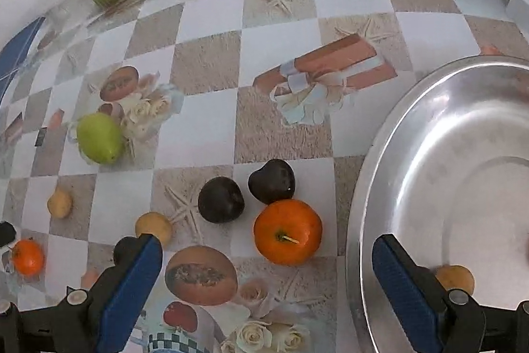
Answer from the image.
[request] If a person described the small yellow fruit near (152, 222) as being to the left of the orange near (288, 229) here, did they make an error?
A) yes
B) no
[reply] B) no
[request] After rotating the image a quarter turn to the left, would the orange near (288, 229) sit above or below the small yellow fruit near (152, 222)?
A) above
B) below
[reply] A) above
